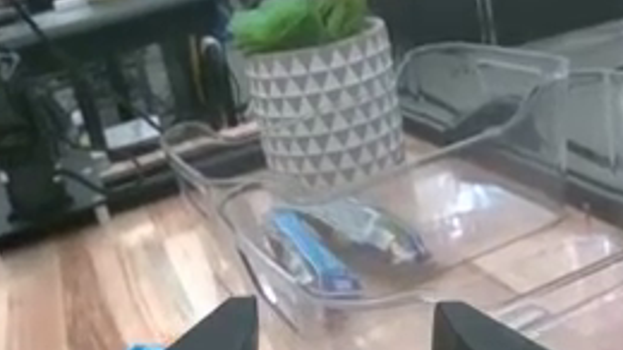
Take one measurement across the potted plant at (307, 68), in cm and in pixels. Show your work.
Real span: about 12.6 cm
Edges: (249, 76), (391, 58)
Apparent span = sqrt((391 - 249)^2 + (76 - 58)^2) = 143 px
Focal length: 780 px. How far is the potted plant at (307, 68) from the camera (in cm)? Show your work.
Depth = focal length * real span / apparent span = 780 * 12.6 / 143 = 68.7 cm
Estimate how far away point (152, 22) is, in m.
1.097
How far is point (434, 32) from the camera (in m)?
4.716
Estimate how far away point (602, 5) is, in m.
4.352
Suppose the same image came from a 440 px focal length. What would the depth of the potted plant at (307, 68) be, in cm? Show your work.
Depth = focal length * real span / apparent span = 440 * 12.6 / 143 = 38.8 cm
